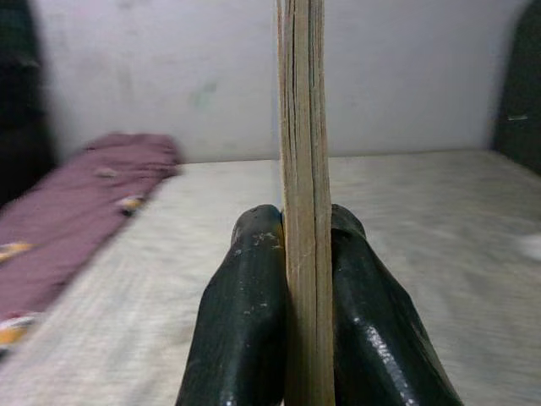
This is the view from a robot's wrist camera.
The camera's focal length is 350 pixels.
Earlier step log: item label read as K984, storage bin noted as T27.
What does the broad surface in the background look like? It is a wide, flat, pale grey surface that meets a plain wall at the back.
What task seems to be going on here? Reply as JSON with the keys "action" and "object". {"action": "holding between two gripper fingers", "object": "thin, upright, tan layered item"}
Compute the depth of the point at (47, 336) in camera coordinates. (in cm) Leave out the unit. 62.4
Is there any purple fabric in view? Yes, there is purple fabric on the left side of the photo.
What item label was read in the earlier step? The item label was read as K984.
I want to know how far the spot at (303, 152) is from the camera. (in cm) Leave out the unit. 6.7
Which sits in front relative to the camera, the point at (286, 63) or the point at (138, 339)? point at (286, 63)
